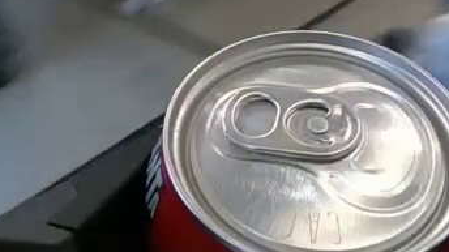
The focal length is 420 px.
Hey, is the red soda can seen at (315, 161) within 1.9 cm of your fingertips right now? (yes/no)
No
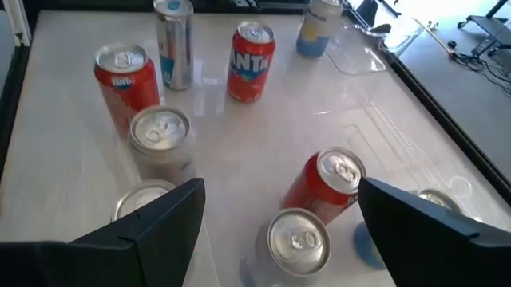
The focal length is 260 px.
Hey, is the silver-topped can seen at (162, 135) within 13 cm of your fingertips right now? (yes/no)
No
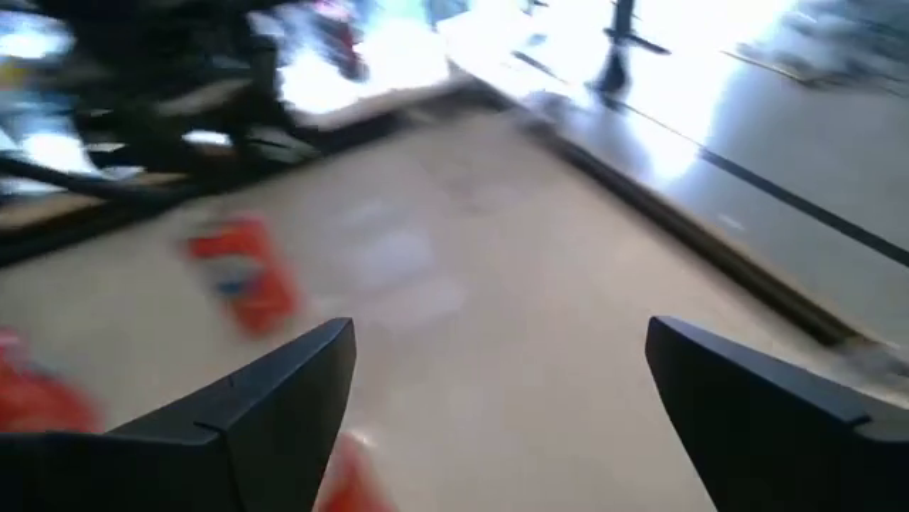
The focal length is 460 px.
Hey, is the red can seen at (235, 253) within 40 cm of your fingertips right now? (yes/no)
Yes
